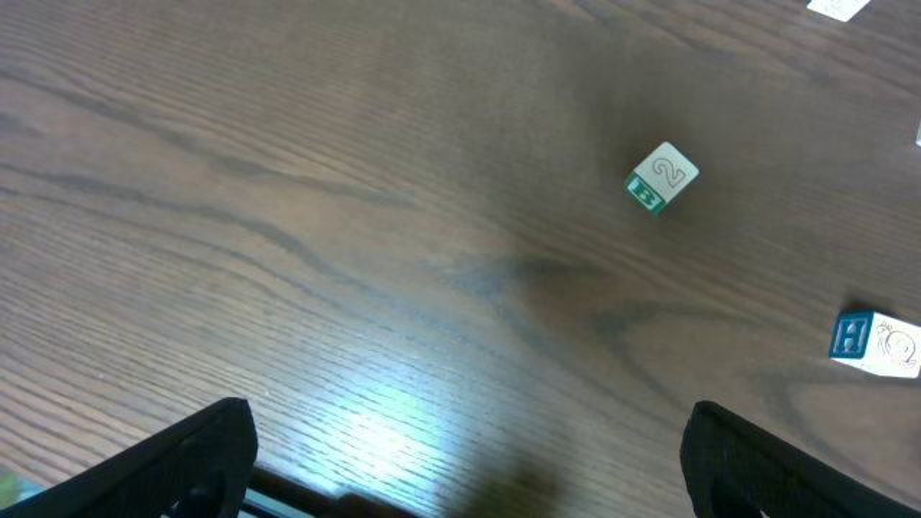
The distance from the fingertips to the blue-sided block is 30.9 centimetres.
